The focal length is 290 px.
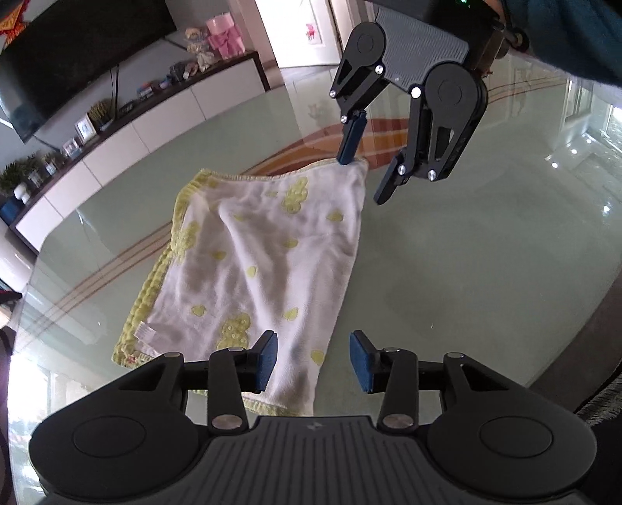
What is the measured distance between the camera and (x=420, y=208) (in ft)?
0.957

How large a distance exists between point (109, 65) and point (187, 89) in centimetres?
62.2

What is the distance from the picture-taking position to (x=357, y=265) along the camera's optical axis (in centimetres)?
27.0

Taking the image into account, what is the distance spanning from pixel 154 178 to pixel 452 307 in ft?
1.853

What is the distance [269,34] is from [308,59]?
521 mm

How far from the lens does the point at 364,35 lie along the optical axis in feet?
0.595

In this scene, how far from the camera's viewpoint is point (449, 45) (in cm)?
13.4

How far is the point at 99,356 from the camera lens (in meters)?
0.284

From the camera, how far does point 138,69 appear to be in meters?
1.270

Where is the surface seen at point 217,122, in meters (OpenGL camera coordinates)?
(-0.222, 0.341, -0.583)

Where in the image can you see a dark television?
(70, 51)

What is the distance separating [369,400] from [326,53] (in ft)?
8.971

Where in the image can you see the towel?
(264, 272)

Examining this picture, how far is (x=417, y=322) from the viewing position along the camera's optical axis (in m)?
0.225

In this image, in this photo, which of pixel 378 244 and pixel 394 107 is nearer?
pixel 378 244

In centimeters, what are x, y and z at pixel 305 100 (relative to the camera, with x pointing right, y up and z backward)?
(-1.7, 35.3, -53.1)

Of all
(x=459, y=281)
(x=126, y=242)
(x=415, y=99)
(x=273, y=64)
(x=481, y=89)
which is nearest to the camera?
(x=481, y=89)

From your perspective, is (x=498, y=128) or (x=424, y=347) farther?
(x=498, y=128)

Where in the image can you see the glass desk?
(447, 272)

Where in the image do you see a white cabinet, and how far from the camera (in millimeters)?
[128, 136], 1305 millimeters

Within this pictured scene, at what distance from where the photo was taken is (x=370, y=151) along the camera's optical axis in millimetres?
371
